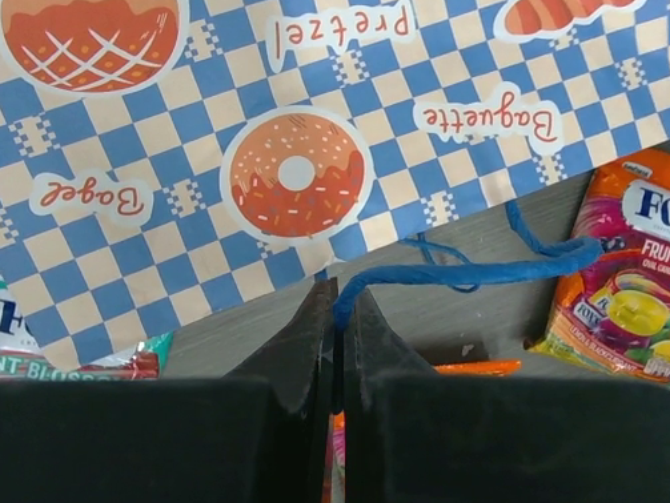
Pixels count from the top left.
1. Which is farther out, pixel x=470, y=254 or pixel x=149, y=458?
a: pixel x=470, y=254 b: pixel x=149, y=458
a
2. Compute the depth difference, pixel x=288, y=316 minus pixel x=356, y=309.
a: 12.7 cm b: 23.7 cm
b
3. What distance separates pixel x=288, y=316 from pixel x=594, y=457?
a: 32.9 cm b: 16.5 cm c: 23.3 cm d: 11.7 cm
a
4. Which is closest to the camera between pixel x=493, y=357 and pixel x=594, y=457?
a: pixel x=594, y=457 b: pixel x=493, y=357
a
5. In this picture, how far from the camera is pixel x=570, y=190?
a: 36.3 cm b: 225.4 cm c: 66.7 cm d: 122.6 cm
a
